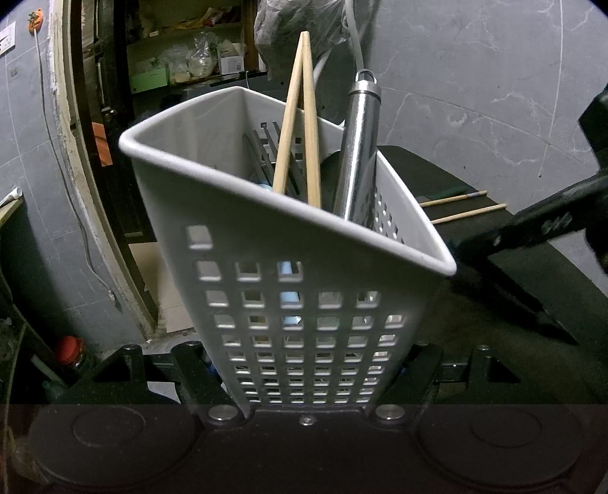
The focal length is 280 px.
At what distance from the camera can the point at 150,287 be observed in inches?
50.90

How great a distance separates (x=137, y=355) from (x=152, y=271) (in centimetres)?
152.5

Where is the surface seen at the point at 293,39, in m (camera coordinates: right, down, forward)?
(-0.034, -0.498, 0.493)

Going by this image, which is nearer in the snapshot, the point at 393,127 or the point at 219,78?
the point at 393,127

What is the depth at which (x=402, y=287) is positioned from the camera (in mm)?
68

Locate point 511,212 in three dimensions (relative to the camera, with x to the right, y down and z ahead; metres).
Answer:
(0.356, -0.086, 0.401)

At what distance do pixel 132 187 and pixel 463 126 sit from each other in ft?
5.24

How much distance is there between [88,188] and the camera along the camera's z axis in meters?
0.64

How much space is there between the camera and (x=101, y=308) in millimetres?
861

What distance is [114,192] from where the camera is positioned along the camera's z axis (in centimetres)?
133.1

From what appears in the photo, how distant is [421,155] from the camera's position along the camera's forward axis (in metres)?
0.59

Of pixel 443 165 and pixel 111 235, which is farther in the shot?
pixel 111 235

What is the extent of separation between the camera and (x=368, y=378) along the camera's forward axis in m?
0.10

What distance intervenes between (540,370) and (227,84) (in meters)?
1.20

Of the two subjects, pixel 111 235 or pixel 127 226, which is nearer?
pixel 111 235

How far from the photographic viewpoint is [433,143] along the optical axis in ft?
1.77

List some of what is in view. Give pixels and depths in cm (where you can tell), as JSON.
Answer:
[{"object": "steel handle", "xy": [361, 152], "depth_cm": 12.6}, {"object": "white perforated basket", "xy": [289, 289]}]

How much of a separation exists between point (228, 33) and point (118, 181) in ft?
3.95
